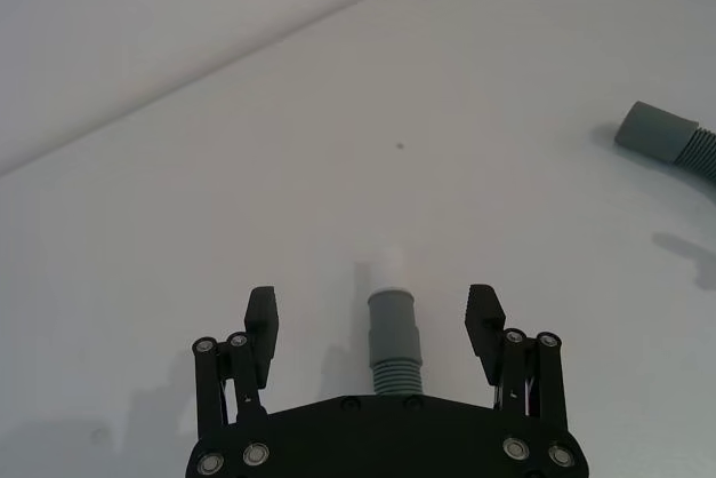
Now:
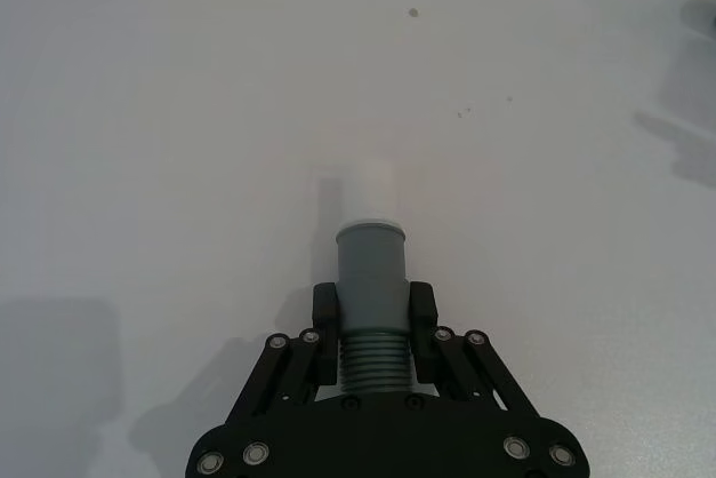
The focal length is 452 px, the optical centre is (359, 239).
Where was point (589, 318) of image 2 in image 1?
hidden
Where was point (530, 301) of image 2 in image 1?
hidden
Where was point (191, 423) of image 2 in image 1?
hidden
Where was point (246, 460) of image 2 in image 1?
on the gripper
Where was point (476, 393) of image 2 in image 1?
on the gripper
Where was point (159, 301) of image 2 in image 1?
hidden
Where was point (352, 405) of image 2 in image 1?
on the gripper
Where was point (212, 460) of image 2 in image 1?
on the gripper
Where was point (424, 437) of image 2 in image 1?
on the gripper
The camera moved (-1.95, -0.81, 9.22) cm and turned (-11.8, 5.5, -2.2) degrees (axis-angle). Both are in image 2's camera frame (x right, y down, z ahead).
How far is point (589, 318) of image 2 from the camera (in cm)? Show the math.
In image 1: hidden, so can't triangulate
Depth ≈ 18.7 cm
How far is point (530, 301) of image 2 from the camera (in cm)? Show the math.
In image 1: hidden, so can't triangulate
Depth ≈ 18.8 cm
